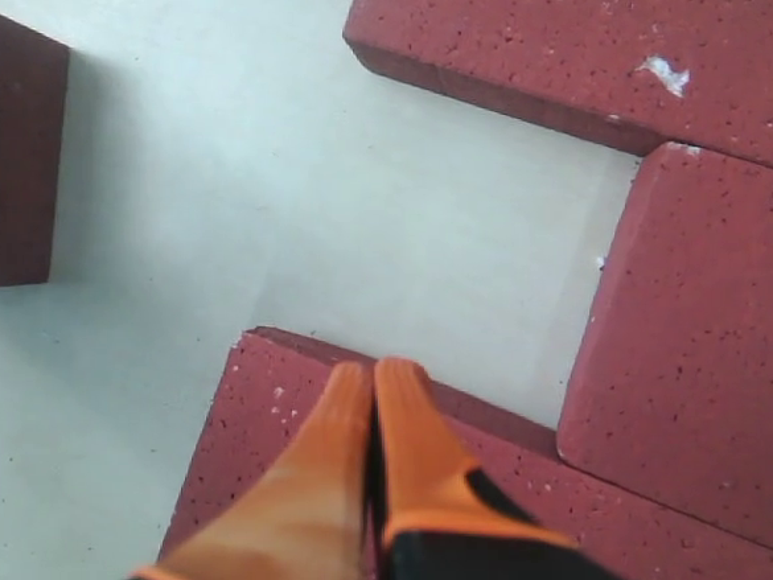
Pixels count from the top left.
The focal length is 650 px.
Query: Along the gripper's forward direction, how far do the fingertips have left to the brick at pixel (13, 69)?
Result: 0.198 m
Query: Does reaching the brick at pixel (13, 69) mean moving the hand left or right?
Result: left
